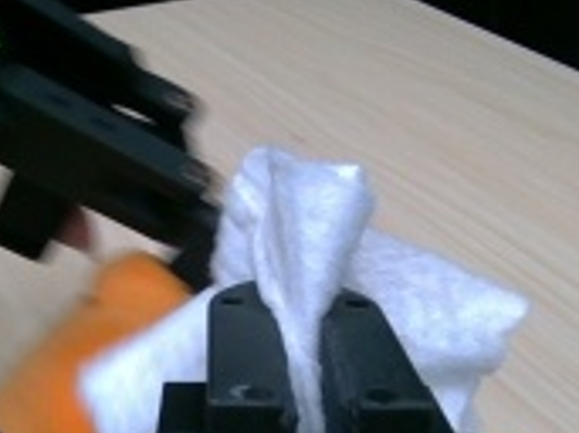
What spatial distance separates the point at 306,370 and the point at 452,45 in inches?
21.23

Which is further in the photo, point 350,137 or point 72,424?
point 350,137

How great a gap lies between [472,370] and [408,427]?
4.5cm

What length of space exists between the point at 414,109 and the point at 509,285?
0.17 m

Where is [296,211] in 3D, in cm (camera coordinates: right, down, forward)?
(0.1, -0.1, 10.5)

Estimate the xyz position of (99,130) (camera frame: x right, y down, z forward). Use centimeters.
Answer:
(-3.9, -1.8, 15.1)

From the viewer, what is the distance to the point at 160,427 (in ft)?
0.27

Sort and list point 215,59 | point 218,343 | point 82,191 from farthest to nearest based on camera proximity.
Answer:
point 215,59
point 82,191
point 218,343

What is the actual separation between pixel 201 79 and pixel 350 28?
16.2cm

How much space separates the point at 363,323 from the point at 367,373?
0.01 meters

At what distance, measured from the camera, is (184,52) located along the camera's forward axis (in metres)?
0.52

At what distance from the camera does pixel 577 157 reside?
0.46 metres

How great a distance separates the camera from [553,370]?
299 mm

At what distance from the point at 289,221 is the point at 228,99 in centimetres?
37.1

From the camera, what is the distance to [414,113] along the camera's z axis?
0.48m

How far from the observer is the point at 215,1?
618 millimetres

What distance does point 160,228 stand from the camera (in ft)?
0.52

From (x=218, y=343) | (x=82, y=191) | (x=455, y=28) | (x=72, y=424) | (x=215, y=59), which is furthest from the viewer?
(x=455, y=28)

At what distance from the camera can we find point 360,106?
48.3 cm

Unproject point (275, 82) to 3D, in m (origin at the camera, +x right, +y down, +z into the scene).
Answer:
(-0.010, -0.087, 0.497)

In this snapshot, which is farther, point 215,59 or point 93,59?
point 215,59

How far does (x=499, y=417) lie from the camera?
0.27 meters
